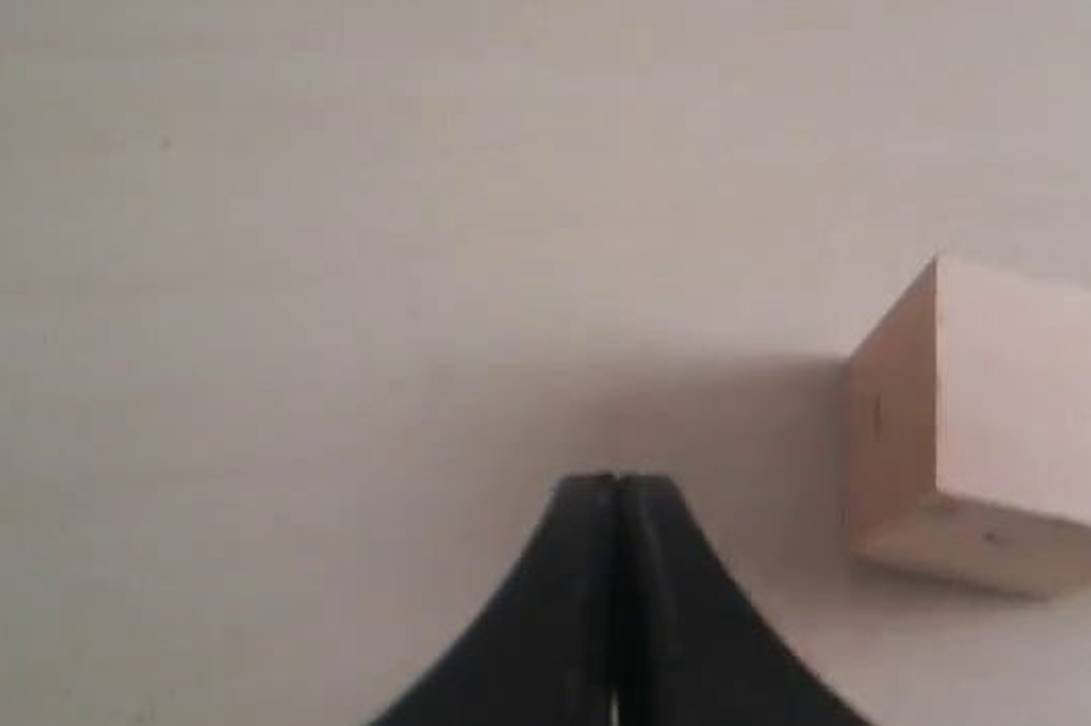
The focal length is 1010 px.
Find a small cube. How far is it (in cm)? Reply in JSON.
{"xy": [1019, 461], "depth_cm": 30.1}
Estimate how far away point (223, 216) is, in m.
0.387
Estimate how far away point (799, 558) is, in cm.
35.9
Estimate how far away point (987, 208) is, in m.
0.445
